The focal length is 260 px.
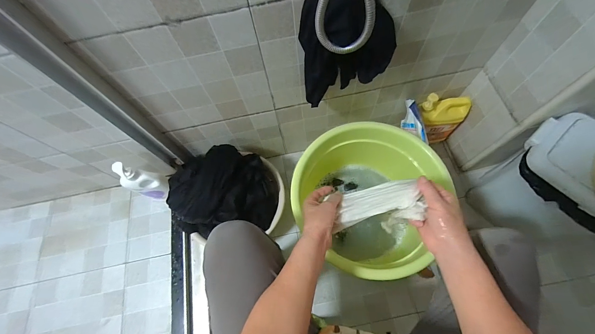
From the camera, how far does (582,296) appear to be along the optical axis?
0.781 metres

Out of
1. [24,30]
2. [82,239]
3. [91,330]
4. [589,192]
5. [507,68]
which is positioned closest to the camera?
[24,30]

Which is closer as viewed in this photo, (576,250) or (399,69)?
(399,69)

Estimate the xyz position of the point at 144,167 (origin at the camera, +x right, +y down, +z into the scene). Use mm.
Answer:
(-509, 1, 851)

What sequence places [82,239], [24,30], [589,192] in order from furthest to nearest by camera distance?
[82,239] > [589,192] > [24,30]

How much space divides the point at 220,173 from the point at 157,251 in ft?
1.384

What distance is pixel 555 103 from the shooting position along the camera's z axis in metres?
0.563

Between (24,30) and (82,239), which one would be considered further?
(82,239)

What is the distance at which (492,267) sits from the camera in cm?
39.8

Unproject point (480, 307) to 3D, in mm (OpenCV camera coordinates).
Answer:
(235, 181, 328)

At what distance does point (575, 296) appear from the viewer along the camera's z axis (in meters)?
0.780

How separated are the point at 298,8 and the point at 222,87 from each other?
9.75 inches

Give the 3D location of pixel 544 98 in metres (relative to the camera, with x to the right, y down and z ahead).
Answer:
(0.554, -0.155, 0.573)

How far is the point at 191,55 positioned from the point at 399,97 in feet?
1.970

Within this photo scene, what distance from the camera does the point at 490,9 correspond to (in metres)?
0.562

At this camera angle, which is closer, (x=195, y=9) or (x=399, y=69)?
(x=195, y=9)

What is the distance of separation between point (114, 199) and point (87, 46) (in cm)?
74.0

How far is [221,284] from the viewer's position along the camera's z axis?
398 mm

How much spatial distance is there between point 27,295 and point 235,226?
3.162 feet

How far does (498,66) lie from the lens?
0.674 meters

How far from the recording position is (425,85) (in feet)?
2.492

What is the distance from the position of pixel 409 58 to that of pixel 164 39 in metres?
0.550

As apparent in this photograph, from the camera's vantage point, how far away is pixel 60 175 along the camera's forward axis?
826 mm
